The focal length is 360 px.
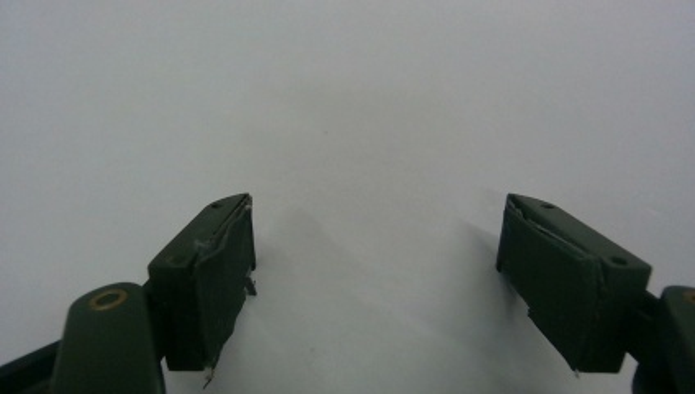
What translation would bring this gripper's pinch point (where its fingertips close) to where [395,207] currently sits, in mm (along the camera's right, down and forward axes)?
(7, -3, 5)

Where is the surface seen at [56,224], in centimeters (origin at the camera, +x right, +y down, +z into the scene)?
(-9.2, 0.9, 11.3)

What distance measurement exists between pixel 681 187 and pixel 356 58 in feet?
0.422

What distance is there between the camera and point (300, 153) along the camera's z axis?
12.6cm

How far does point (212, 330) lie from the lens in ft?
0.214

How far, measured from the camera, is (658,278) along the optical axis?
108 millimetres

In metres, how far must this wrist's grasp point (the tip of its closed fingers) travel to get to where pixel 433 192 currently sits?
0.023

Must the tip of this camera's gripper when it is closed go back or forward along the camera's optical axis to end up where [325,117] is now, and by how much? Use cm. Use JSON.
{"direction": "forward", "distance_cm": 2.2}

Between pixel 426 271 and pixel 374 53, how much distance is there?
96 mm

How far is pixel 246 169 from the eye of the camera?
12.3 centimetres

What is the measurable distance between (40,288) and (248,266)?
6.5 cm

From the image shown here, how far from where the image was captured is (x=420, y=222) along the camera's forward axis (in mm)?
115

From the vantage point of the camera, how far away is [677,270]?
0.110 metres

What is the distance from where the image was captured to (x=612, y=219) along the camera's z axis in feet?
0.385

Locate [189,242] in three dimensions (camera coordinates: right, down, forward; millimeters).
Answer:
(-29, 8, 66)

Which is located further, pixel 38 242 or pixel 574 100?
pixel 574 100

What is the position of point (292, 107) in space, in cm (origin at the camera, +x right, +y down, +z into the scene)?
(-2.1, -3.4, 13.6)

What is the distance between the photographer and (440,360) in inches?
3.80

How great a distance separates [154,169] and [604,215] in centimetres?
15.3

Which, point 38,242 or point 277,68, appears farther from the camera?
point 277,68

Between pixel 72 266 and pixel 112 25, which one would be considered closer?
pixel 72 266

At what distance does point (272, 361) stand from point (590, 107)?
5.84 inches

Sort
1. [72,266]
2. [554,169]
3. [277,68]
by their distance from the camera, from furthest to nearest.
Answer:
[277,68] → [554,169] → [72,266]

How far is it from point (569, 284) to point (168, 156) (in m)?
0.124

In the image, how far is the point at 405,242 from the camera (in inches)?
4.40

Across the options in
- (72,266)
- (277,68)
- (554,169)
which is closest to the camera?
(72,266)

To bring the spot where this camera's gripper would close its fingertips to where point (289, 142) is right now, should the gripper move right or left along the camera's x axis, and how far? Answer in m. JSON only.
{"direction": "left", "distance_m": 0.030}
